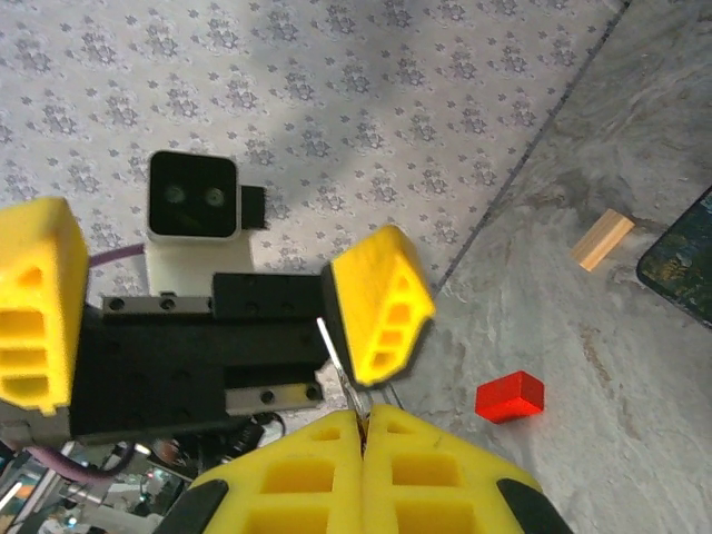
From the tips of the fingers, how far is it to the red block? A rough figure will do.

Estimated at 340 mm.

